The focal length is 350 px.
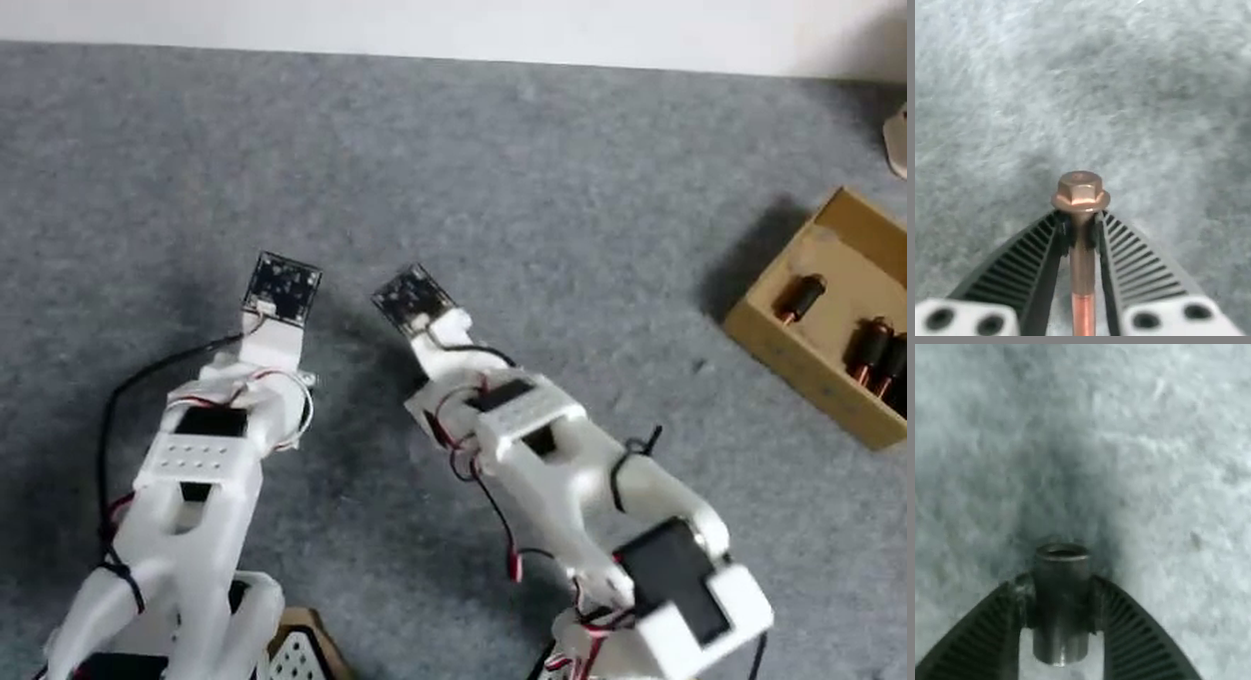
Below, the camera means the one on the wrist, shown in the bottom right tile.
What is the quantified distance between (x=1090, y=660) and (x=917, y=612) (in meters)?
0.058

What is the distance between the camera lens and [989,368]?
0.121 metres

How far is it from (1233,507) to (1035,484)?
70 millimetres

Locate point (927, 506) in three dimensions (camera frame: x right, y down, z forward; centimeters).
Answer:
(-5.1, -0.2, 11.6)

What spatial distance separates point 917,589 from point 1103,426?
0.082 meters

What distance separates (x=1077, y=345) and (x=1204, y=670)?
0.394ft

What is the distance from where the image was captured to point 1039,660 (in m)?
0.113

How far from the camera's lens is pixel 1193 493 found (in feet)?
0.410

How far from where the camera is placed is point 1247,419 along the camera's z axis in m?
0.128

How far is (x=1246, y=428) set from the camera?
12.8 cm

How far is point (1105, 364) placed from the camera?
0.125 meters

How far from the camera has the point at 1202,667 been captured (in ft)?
0.397

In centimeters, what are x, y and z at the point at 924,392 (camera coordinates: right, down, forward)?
(-5.2, -3.9, 11.9)

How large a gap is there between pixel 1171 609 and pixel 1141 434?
61mm

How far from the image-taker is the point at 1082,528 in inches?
4.75

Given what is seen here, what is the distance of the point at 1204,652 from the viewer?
0.121 m

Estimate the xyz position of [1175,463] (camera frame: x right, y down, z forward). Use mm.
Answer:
(32, -17, 125)

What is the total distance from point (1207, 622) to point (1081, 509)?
0.058 metres
